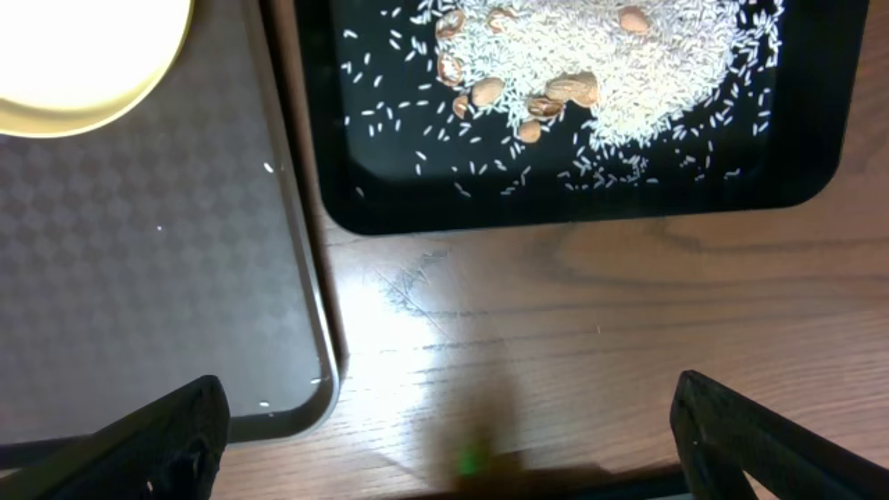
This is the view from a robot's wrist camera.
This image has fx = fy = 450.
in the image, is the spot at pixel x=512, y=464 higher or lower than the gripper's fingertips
Lower
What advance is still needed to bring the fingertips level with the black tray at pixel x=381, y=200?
0.189m
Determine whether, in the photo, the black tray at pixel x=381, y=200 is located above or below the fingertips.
Above
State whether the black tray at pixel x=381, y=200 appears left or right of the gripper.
Left
